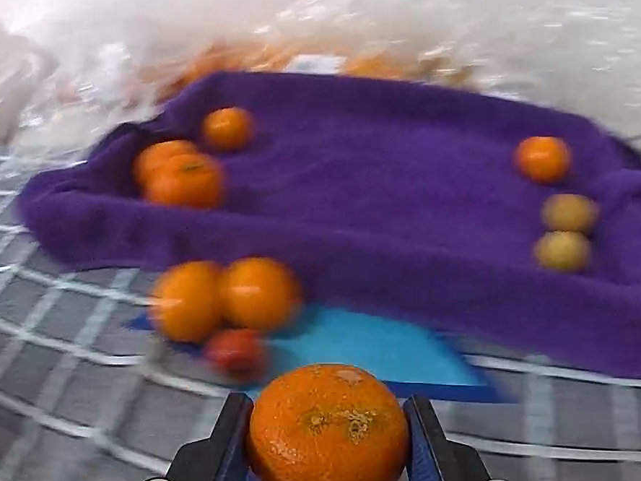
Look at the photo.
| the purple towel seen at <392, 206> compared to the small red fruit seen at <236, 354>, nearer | the small red fruit |
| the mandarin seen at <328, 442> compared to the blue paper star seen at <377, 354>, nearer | the mandarin |
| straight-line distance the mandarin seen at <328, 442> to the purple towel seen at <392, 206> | 7in |
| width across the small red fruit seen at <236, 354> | 1in |
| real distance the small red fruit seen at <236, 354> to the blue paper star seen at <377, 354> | 2in |
